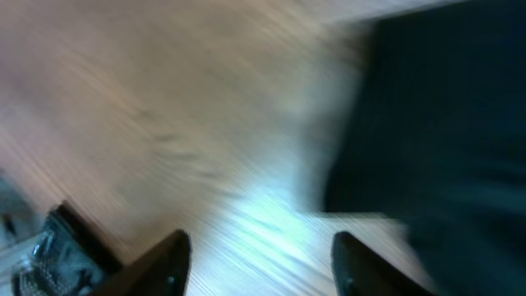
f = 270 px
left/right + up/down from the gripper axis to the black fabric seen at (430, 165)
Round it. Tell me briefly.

Shift 12 centimetres right and 2 centimetres down.

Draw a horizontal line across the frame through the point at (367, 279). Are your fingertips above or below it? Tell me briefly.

In the frame, the fingertips are above the point at (367, 279).

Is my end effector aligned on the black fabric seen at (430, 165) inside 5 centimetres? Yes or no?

No

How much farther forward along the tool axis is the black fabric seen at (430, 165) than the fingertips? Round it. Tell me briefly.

10 centimetres forward.

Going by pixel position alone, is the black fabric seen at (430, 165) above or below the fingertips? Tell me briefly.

The black fabric seen at (430, 165) appears above the fingertips in the picture.

